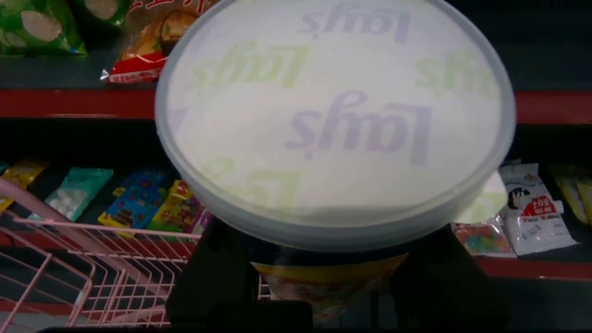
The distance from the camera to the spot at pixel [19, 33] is 0.51 meters.
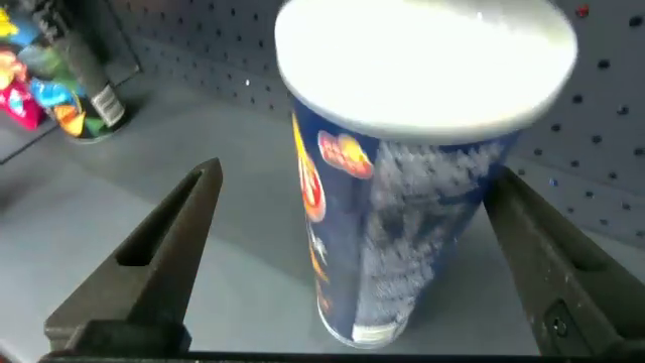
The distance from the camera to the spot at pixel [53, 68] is 0.28 meters.
